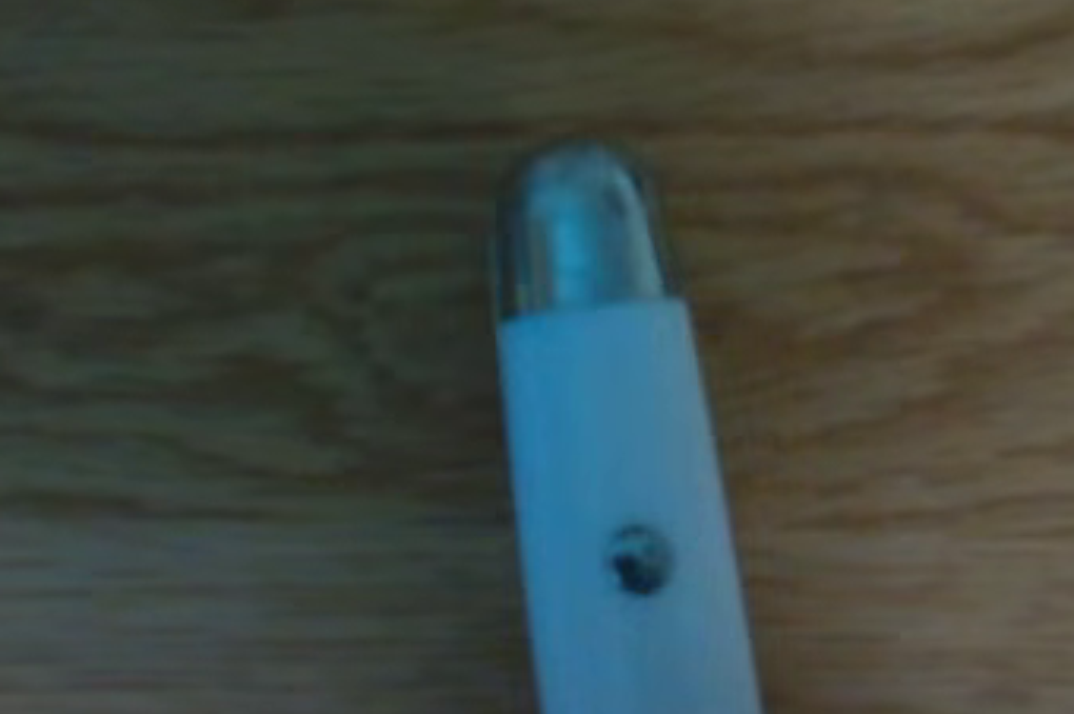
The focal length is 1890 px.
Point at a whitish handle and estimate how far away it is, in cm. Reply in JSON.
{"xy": [649, 680], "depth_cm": 13.8}
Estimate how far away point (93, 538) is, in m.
0.16
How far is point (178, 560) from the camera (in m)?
0.16
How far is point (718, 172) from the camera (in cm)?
16.3
